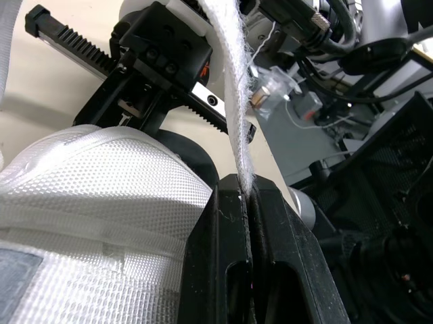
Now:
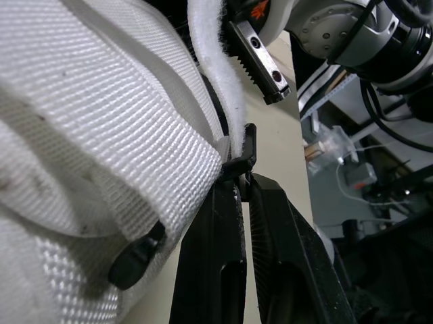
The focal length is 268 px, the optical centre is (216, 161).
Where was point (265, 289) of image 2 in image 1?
on the gripper
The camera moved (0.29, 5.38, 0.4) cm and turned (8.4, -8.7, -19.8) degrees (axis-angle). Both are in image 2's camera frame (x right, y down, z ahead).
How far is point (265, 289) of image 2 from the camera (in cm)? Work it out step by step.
Same point in image 1: it moves with the camera, so can't triangulate
Depth: about 6.3 cm
